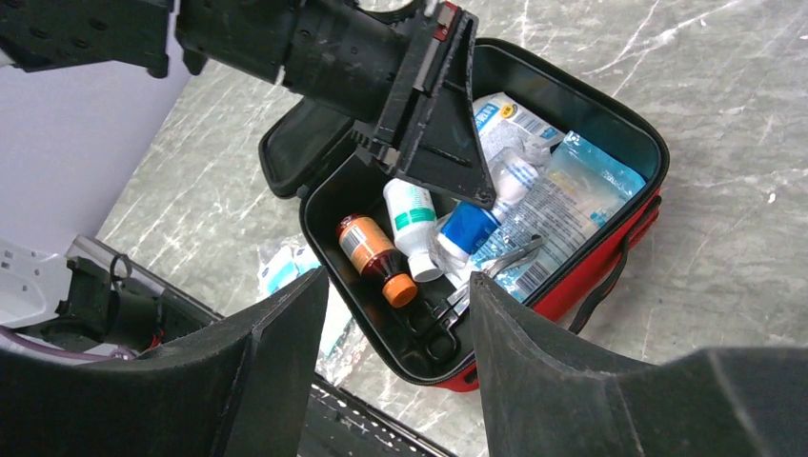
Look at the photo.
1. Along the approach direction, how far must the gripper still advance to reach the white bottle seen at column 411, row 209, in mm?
177
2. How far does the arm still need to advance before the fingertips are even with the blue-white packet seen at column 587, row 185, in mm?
174
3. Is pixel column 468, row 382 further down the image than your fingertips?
yes
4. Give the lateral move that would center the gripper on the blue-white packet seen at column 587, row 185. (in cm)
right 15.6
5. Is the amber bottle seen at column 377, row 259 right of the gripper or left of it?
left
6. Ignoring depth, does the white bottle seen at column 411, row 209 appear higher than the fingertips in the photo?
yes
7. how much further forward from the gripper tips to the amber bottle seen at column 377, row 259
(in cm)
14.1
